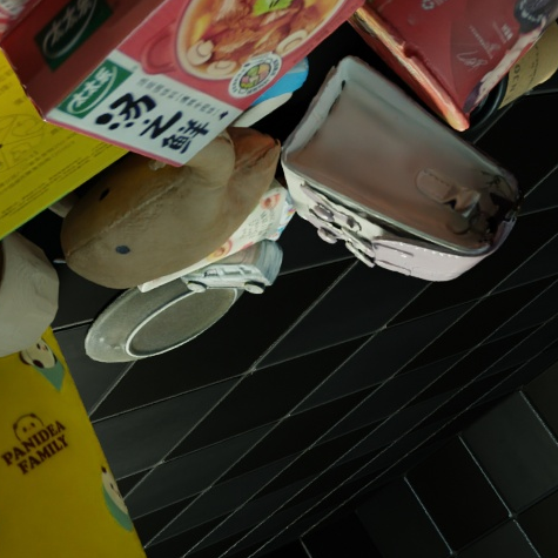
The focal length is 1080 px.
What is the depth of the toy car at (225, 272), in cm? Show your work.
Opposite edges: (189, 290), (281, 248)
Real span: about 8.0 cm
Apparent span = sqrt((281 - 189)^2 + (290 - 248)^2) = 101 px
Depth = focal length * real span / apparent span = 1080 * 8.0 / 101 = 85.5 cm
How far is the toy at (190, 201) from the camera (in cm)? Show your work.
Opposite edges: (61, 248), (283, 189)
Real span: about 13.1 cm
Apparent span = sqrt((283 - 61)^2 + (248 - 189)^2) = 230 px
Depth = focal length * real span / apparent span = 1080 * 13.1 / 230 = 61.5 cm
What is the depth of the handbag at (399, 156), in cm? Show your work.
Opposite edges: (303, 116), (488, 257)
Real span: about 15.7 cm
Apparent span = sqrt((488 - 303)^2 + (257 - 116)^2) = 233 px
Depth = focal length * real span / apparent span = 1080 * 15.7 / 233 = 72.8 cm
